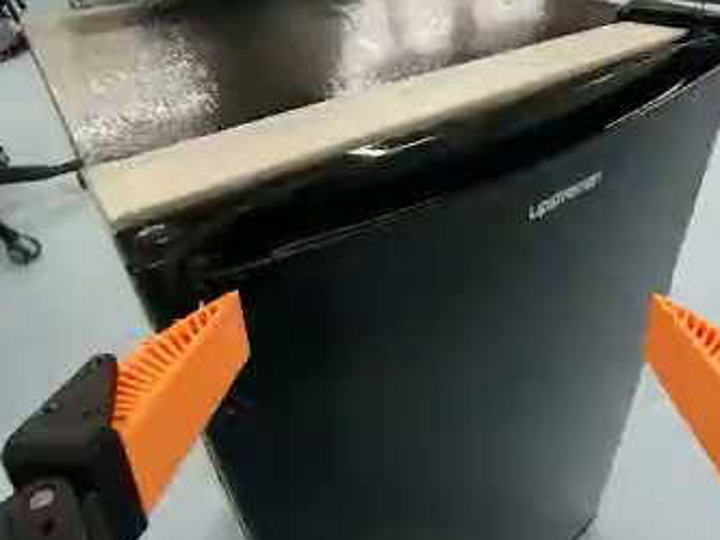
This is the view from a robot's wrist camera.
**Question:** Please identify which of the point at <515, 148> and the point at <152, 194> is nearest the camera.
**Answer:** The point at <152, 194> sits closer.

**Question:** I want to know how far the fridge door at <452, 367> is from the camera. Answer in mm.
**Answer:** About 341 millimeters from the camera.

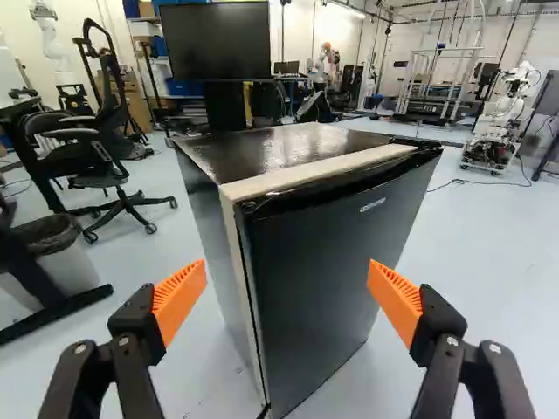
**Question:** Please identify which of the bin at <57, 253> and the pale strip at <319, 171> is nearest the camera.
**Answer:** The pale strip sits closer.

**Question:** I want to know how far the point at <113, 387> is from the camera. Answer in mm.
**Answer:** About 721 millimeters from the camera.

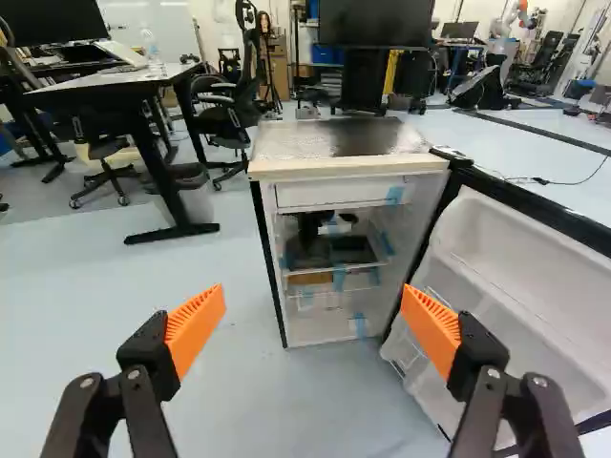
**Question:** Please identify which of the fridge at <305, 142> and the point at <70, 157> is nearest the camera.
**Answer:** The fridge at <305, 142> sits closer.

**Question:** I want to know how far the point at <71, 123> is from the camera. Answer in mm.
**Answer:** About 1384 millimeters from the camera.

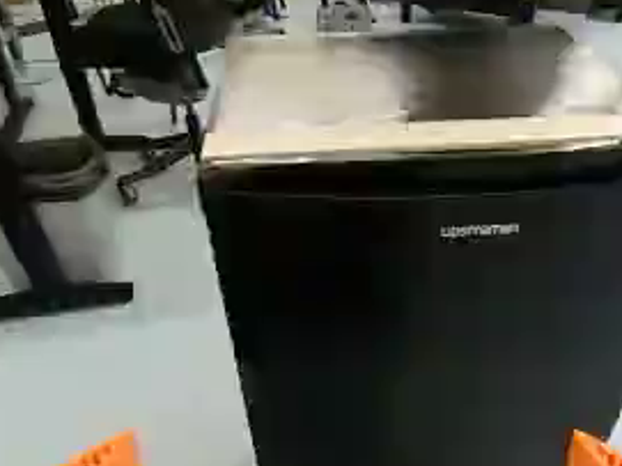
**Question:** Please identify which of the point at <347, 405> and the point at <363, 198> is nearest the camera.
**Answer:** The point at <363, 198> sits closer.

**Question:** I want to know how far the point at <150, 308> is from the camera. Answer in mm.
**Answer:** About 1571 millimeters from the camera.

